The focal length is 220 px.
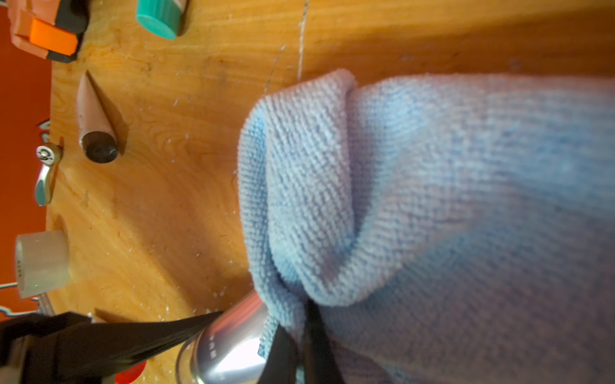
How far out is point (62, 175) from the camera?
1.236 ft

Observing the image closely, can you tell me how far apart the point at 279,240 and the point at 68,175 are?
1.564 ft

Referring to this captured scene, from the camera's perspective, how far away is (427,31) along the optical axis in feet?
0.300

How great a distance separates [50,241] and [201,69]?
0.423 meters

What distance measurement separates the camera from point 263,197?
3.39 inches

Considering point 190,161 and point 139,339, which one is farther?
point 190,161

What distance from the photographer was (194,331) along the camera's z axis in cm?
14.0

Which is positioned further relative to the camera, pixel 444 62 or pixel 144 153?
pixel 144 153

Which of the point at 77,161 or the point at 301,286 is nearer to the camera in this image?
the point at 301,286

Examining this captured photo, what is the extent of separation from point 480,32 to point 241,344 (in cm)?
16.6

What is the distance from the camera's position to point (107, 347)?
0.352 feet

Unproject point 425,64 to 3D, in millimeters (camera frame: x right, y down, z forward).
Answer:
(53, -49, 92)

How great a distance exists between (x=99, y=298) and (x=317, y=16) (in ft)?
1.332

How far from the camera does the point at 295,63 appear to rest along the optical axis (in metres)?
0.126

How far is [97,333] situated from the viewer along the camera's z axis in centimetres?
10.9

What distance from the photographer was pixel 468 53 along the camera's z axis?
8.4 centimetres

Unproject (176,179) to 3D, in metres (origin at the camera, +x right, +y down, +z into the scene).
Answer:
(-0.111, -0.006, 0.192)

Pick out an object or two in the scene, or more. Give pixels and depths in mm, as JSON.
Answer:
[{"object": "tube", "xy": [229, 346], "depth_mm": 112}]
